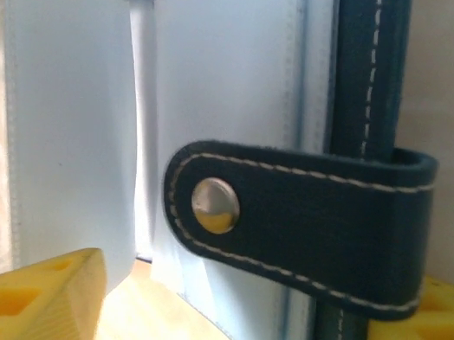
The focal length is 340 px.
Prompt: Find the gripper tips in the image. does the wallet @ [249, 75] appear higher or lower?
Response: In the image, the wallet @ [249, 75] appears higher than the gripper tips.

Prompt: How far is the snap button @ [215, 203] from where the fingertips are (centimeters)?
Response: I estimate 3.7cm.

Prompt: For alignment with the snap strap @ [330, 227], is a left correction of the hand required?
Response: No.

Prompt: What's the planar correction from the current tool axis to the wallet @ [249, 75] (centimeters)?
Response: Shift 1.0cm to the right and 4.9cm up.

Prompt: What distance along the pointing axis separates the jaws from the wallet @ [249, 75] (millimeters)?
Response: Around 13mm to go.

